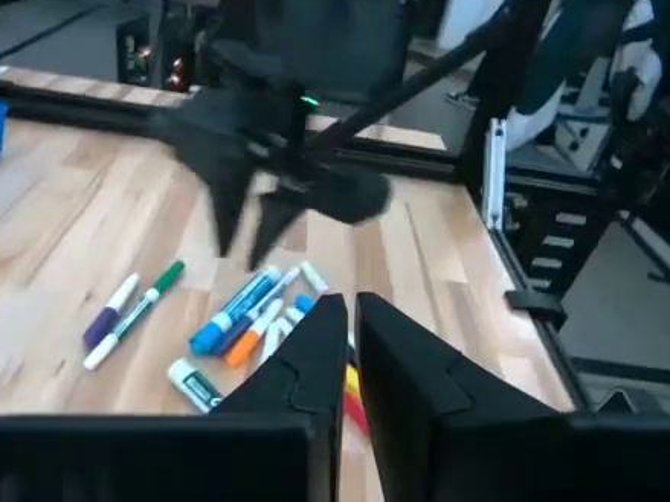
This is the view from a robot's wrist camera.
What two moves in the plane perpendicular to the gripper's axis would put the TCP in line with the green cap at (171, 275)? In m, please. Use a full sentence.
It's 0.137 m left and 0.137 m down in the gripper's frame.

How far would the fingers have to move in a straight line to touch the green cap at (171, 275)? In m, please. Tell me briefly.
The gap is 0.371 m.

